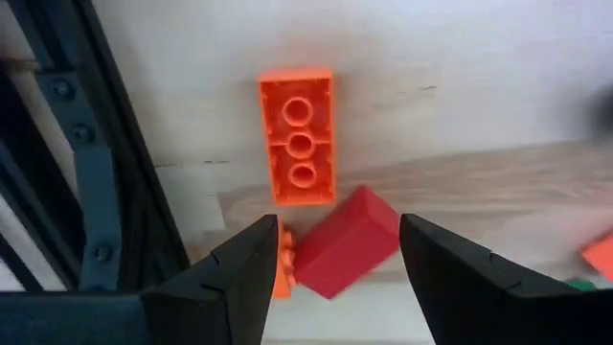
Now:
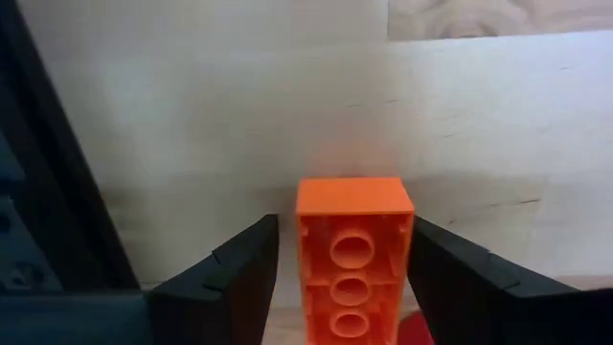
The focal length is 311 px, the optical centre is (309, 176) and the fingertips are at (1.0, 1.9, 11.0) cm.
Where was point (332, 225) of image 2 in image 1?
[282, 90]
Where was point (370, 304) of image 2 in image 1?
[315, 159]
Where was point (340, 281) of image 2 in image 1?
[292, 137]
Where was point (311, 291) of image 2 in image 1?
[274, 152]
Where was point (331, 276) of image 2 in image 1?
[286, 136]
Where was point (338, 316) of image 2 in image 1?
[294, 168]
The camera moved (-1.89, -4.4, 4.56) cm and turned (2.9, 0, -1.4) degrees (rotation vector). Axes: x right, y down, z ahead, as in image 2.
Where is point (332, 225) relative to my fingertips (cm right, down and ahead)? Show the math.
In image 1: (282, 90)
Lens distortion: small
Corrected for the turn = (282, 90) rotated by (-2.9, 0, 1.4) degrees = (284, 106)
Parallax in y = 106 − 225 = -119 px
Pixels from centre = 106 − 176 = -70 px
Depth = (focal length × move down − pixels from centre × move ahead) ÷ parallax = (311 × (-4.4) − (-70) × 4.56) ÷ (-119) = (-1368.4 − (-319.2)) ÷ (-119) = -1049.2 ÷ (-119) = 8.8 cm
Right of the camera = (x − centre x) × depth ÷ focal length = (332 − 309) × 8.8 ÷ 311 = 0.7 cm
Down from the camera = (y − centre y) × depth ÷ focal length = (225 − 176) × 8.8 ÷ 311 = 1.4 cm
Offset = (right, down, depth) − fingertips = (0.7, 1.4, 8.8) − (1.0, 1.9, 11.0) = (-0.3, -0.5, -2.2) cm
Between the fingers? maybe
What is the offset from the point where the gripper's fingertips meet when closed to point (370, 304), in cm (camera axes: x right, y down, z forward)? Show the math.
In image 1: (315, 159)
Lens distortion: small
Corrected for the turn = (315, 159) rotated by (-2.9, 0, 1.4) degrees = (315, 175)
Parallax in y = 175 − 304 = -129 px
Pixels from centre = 175 − 176 = -1 px
Depth = (focal length × move down − pixels from centre × move ahead) ÷ parallax = (311 × (-4.4) − (-1) × 4.56) ÷ (-129) = (-1368.4 − (-4.56)) ÷ (-129) = -1363.84 ÷ (-129) = 10.6 cm
Right of the camera = (x − centre x) × depth ÷ focal length = (370 − 309) × 10.6 ÷ 311 = 2.1 cm
Down from the camera = (y − centre y) × depth ÷ focal length = (304 − 176) × 10.6 ÷ 311 = 4.4 cm
Offset = (right, down, depth) − fingertips = (2.1, 4.4, 10.6) − (1.0, 1.9, 11.0) = (1.1, 2.5, -0.4) cm
Between the fingers? no
